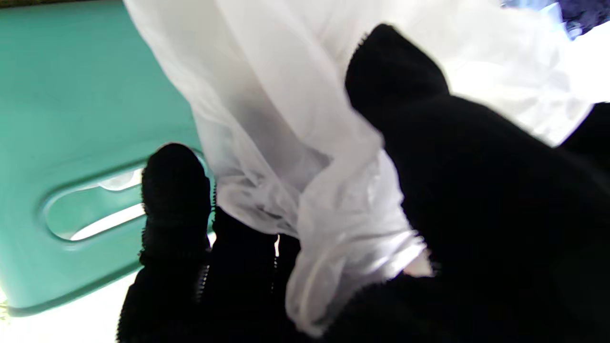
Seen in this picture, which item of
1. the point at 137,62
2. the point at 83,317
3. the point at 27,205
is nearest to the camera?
the point at 27,205

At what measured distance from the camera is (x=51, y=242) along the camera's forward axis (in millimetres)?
122

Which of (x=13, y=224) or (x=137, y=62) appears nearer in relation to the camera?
(x=13, y=224)

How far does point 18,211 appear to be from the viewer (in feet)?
0.39

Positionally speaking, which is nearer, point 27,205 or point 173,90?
point 27,205

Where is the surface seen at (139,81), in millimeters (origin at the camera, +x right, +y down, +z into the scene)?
(-87, -50, 145)

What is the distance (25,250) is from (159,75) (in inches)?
4.31

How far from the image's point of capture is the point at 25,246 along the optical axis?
12.1cm

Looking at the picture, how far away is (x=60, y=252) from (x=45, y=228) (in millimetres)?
13

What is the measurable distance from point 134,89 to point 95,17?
41 millimetres

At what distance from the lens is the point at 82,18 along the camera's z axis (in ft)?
0.44

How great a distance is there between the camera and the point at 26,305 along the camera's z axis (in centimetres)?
12.4

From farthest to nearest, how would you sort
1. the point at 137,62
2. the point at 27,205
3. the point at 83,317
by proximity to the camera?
the point at 83,317, the point at 137,62, the point at 27,205

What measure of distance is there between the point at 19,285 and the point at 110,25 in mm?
140

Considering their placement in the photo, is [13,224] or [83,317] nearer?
[13,224]

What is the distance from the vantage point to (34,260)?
0.399 feet

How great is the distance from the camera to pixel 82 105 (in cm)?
13.0

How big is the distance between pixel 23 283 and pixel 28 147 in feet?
0.22

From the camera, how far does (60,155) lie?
0.406 feet

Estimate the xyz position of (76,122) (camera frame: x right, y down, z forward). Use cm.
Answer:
(-10.9, -2.4, 12.8)

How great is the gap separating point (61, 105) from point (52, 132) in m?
0.01

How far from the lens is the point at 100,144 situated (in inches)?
5.19

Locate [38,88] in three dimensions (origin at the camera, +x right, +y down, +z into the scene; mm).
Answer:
(-123, -39, 123)
